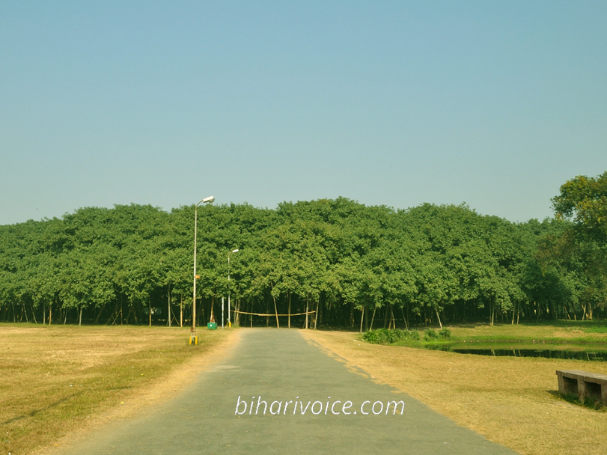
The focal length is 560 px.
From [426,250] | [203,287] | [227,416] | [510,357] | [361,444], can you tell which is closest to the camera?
[361,444]

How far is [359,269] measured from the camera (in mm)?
53632

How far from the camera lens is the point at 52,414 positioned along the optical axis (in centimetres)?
933

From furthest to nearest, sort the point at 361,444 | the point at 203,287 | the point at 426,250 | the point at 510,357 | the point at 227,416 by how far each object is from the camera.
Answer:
1. the point at 426,250
2. the point at 203,287
3. the point at 510,357
4. the point at 227,416
5. the point at 361,444

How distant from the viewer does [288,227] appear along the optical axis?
5727 cm

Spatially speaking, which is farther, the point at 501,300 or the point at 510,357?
the point at 501,300

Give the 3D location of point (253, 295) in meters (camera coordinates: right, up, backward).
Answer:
(-4.82, -6.57, -53.12)

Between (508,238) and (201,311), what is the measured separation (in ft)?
118

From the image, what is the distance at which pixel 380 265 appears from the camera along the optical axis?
5438 cm

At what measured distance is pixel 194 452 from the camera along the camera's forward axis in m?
6.97

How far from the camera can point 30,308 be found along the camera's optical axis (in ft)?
224

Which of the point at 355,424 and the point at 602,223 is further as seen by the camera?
the point at 602,223

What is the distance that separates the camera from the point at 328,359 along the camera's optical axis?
67.8 feet

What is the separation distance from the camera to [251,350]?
24594 millimetres

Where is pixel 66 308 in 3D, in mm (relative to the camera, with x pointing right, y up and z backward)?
(-28083, -9620, -64634)

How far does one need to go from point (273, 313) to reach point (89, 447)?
54.8 meters

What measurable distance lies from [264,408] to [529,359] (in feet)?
53.6

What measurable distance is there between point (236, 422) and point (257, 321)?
54.0m

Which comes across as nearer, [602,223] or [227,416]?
[227,416]

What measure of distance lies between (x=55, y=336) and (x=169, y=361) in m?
20.4

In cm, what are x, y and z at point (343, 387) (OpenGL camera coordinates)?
(92, -374, -1305)

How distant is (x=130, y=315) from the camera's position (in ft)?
212

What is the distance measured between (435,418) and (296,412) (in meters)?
2.38
